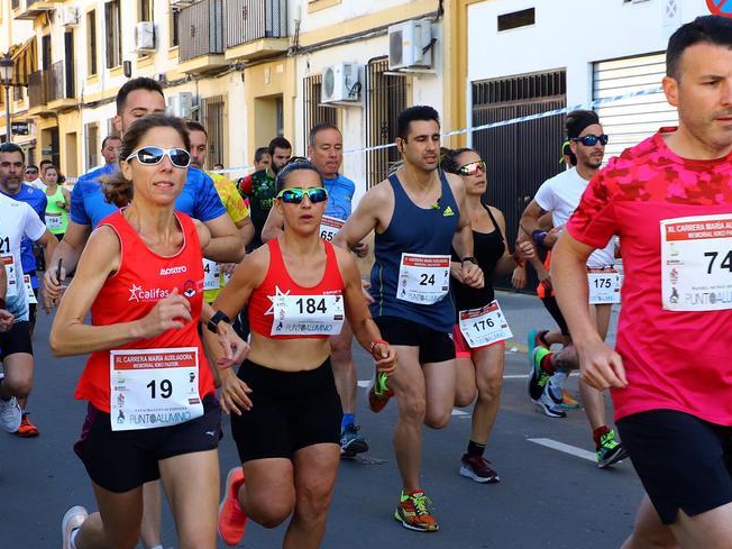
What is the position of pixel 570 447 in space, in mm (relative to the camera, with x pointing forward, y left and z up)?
(8005, -1253, -1058)

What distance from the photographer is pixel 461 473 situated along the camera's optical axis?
726 cm

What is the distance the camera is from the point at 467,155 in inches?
302

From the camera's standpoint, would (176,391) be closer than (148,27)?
Yes

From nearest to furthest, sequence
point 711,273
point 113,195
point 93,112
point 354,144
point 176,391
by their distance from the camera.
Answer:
point 711,273
point 176,391
point 113,195
point 354,144
point 93,112

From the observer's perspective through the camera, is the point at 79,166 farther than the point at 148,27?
Yes

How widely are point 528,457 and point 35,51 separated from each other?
132 feet

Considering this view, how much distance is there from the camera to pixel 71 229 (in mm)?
6222

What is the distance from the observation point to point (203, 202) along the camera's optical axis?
622 centimetres

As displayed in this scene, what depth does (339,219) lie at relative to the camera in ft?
29.6

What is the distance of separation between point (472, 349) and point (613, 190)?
3481mm

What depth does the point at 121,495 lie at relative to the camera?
4145mm

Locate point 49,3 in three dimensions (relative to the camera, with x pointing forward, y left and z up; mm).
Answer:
(39852, 9686, 8292)

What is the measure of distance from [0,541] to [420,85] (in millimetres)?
14354

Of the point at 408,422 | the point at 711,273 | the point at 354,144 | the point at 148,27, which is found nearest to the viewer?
the point at 711,273

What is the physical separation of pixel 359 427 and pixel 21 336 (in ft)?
8.13

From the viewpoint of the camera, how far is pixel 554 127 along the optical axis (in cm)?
1643

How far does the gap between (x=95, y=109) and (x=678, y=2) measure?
25384mm

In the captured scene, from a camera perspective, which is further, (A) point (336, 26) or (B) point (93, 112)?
(B) point (93, 112)

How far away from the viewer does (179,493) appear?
3.99 m

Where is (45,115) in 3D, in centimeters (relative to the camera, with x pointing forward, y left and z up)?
(4252, 1050, 522)

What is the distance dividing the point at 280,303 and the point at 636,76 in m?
11.1

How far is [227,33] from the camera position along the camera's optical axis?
25.7 meters
